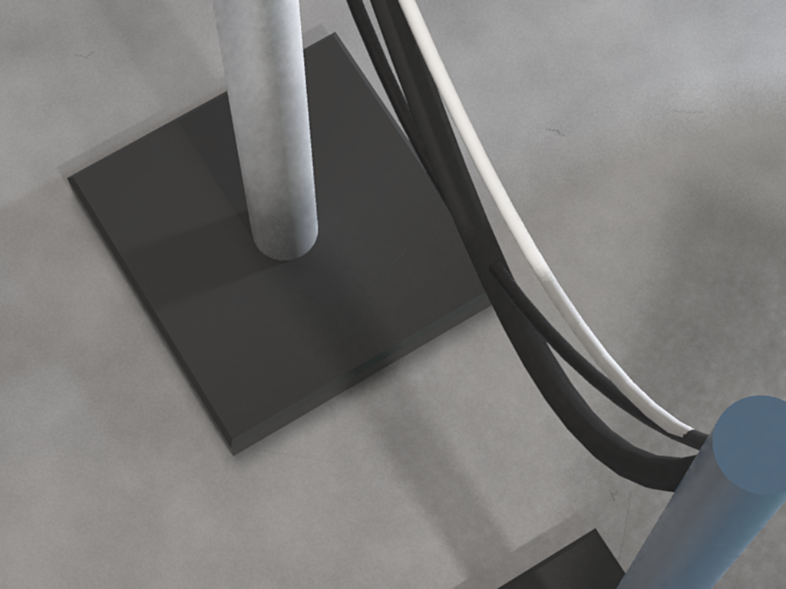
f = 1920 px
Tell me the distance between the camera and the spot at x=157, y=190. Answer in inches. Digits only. 27.8
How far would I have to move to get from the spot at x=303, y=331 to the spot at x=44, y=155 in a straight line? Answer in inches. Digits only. 5.0
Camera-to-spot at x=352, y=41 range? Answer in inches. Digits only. 29.3
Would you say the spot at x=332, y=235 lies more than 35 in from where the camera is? No.
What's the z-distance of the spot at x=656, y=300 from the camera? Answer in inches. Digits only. 27.9
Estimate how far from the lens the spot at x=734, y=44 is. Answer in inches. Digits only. 29.3
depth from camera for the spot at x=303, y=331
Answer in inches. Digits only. 27.1
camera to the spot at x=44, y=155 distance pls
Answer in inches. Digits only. 28.6
